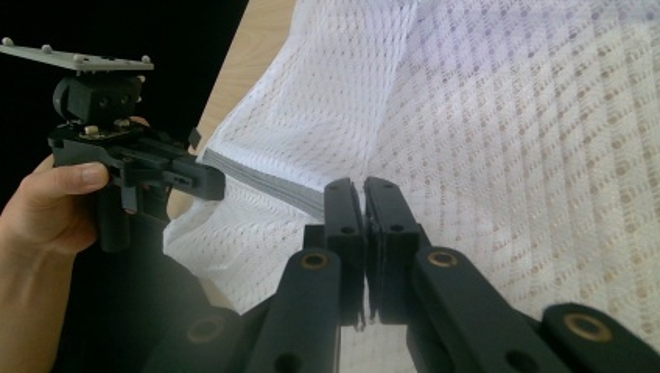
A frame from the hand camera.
The distance separating the surface at (x=603, y=70) and the zipper located at (x=265, y=182) is roughly 157 millimeters.
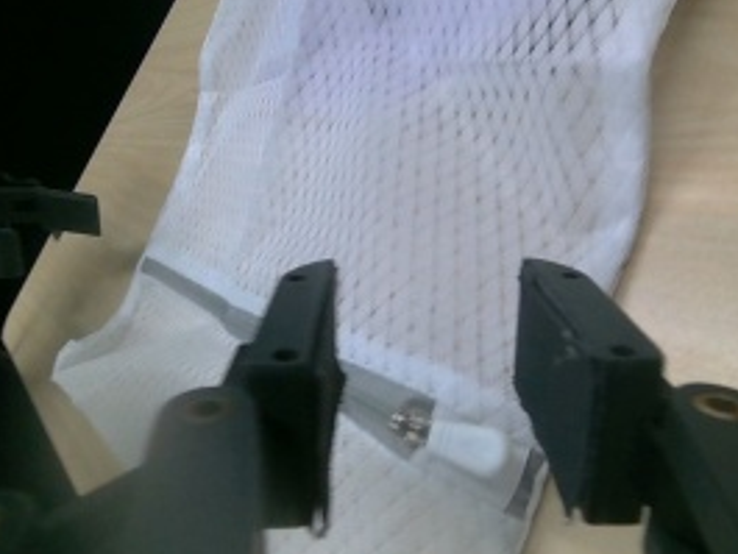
The distance separating the surface at (x=285, y=438) and the surface at (x=405, y=544) is roughly 98 millimeters.
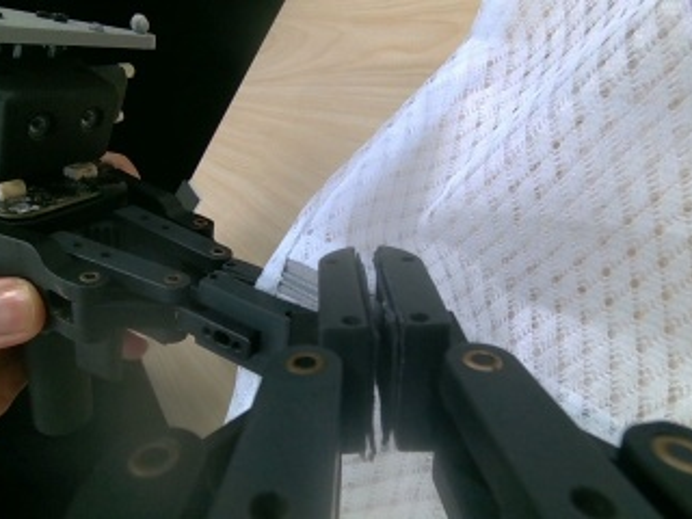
The distance separating the surface at (x=301, y=161) and the surface at (x=422, y=314) is roughly 204 millimeters.
